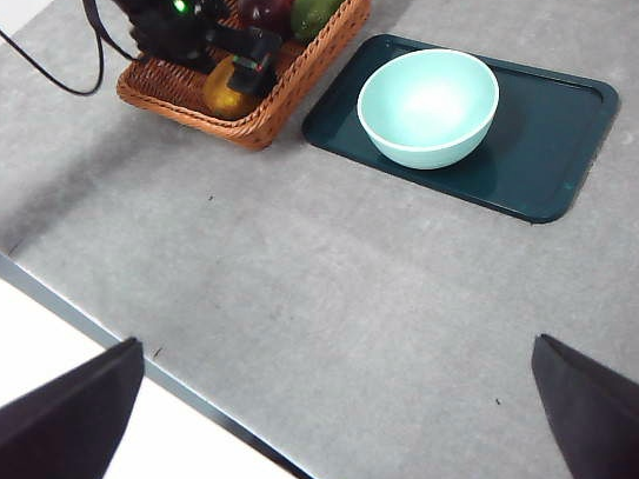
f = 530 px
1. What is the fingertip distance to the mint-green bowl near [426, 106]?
about 41.9 cm
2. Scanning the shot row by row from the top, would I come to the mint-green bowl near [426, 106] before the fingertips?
yes
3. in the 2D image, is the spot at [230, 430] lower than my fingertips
yes
